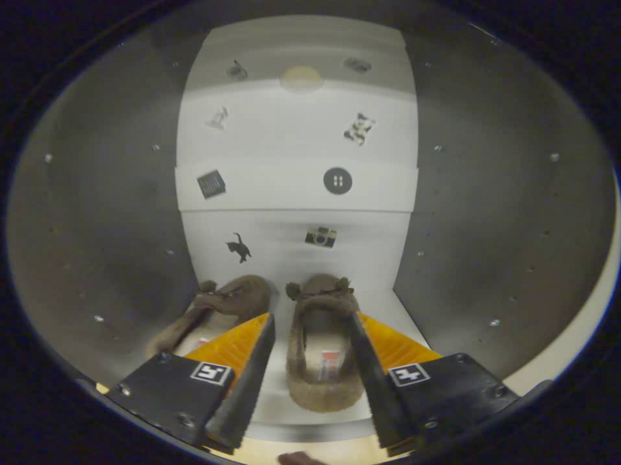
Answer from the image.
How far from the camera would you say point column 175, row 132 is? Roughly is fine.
0.24 meters
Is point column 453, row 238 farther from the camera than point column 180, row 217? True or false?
false
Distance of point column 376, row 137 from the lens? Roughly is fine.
0.27 meters
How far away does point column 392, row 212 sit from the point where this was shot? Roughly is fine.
0.31 meters
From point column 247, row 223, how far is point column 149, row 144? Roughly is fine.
0.20 meters
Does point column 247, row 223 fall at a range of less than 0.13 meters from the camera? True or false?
false
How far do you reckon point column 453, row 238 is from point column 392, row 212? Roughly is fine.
0.12 meters
